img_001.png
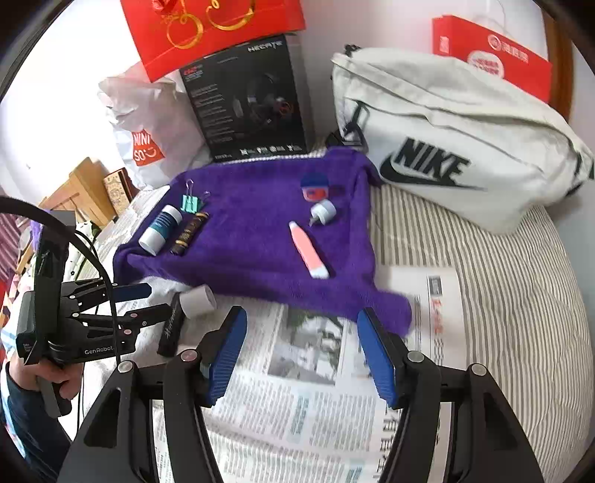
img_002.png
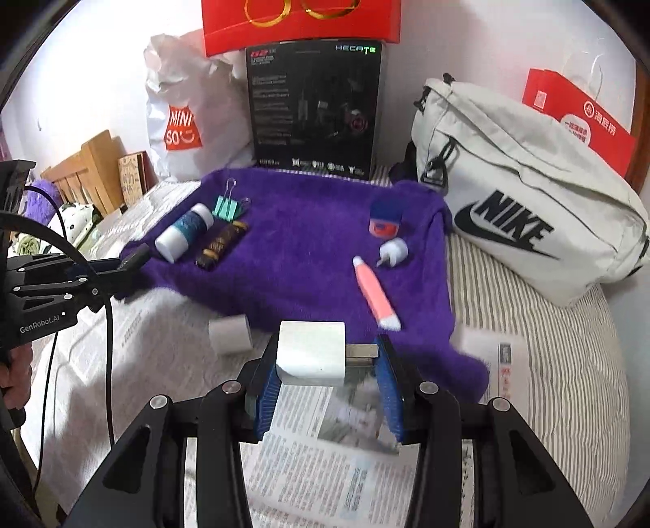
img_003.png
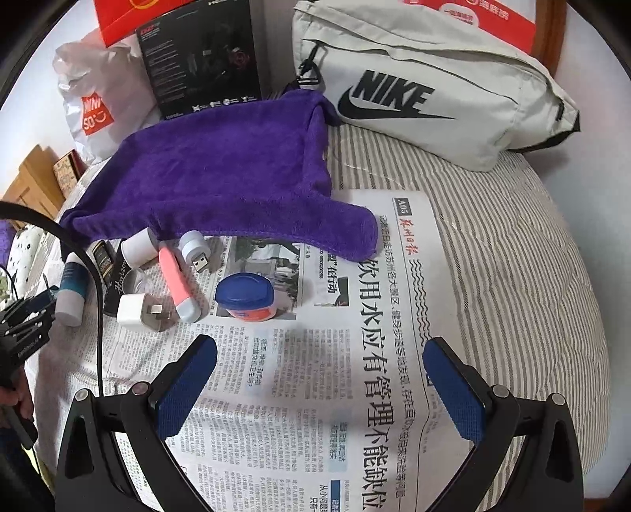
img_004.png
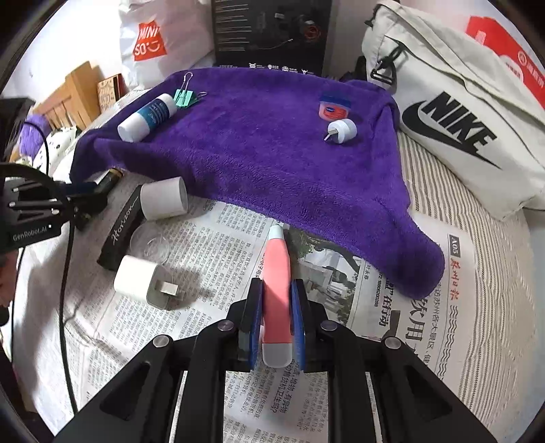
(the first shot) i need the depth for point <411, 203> Approximately 28.3 cm.
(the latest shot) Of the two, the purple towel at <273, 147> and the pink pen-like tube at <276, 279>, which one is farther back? The purple towel.
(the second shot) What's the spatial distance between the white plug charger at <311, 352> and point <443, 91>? Approximately 30.1 cm.
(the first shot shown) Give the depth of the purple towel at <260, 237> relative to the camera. Approximately 27.9 cm.
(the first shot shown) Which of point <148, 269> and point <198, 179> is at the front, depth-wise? Point <148, 269>.
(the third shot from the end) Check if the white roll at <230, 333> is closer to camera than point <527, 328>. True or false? True.
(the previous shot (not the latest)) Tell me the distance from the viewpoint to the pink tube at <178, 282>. Approximately 16.5 cm.
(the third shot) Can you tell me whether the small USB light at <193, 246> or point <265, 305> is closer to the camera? Point <265, 305>.
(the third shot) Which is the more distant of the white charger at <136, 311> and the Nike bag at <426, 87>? The Nike bag.
